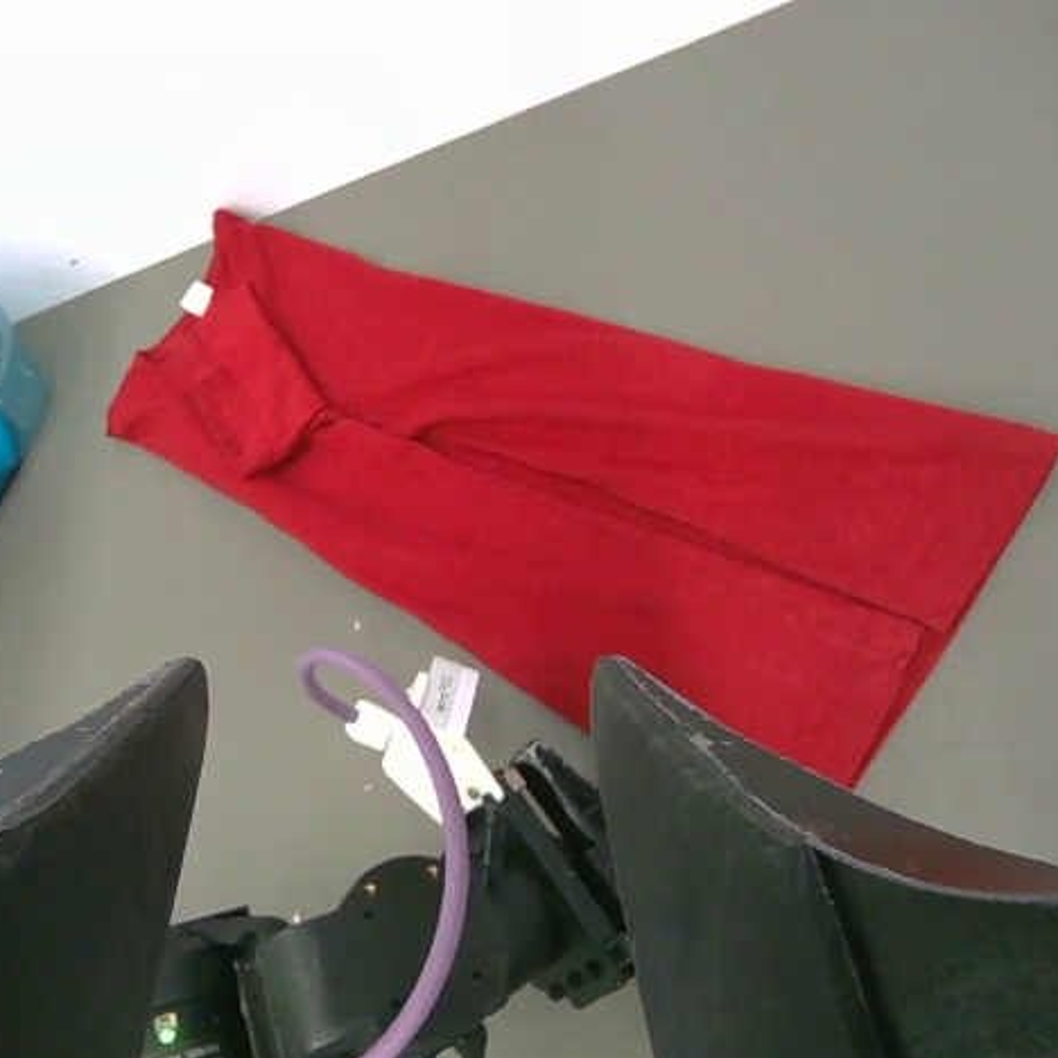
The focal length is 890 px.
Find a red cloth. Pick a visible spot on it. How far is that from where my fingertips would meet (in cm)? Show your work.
Where the fingertips would meet: at (395, 670), depth ≈ 14.9 cm
Red cloth: at (566, 487), depth ≈ 55.2 cm
Ahead = object depth - fingertip depth = 55.2 - 14.9 = 40.3 cm
Right of the fingertips ≈ 9.6 cm
Down from the fingertips ≈ -5.9 cm
Distance = √(ahead² + right² + down²) = √(40.3² + 9.6² + (-5.9)²) = 41.8 cm
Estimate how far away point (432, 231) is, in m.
0.690
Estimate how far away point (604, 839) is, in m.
0.364
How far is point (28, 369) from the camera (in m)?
0.811
